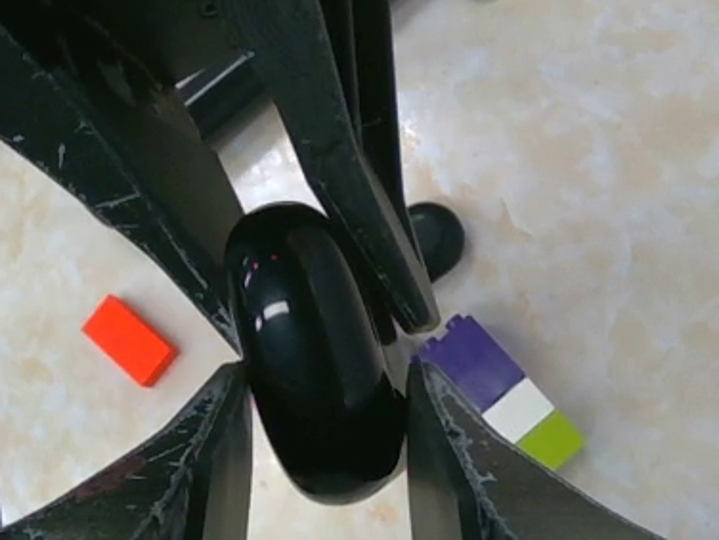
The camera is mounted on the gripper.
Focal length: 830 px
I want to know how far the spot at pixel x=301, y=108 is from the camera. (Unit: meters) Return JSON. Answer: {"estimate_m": 0.138}
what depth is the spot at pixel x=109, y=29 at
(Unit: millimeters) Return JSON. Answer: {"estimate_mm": 164}
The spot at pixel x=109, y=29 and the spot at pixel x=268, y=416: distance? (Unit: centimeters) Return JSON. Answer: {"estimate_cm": 8.4}
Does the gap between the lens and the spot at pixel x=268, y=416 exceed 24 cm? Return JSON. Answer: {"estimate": false}
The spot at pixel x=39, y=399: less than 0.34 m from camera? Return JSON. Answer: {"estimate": false}
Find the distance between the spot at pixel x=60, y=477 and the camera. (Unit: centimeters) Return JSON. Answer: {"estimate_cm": 44.7}
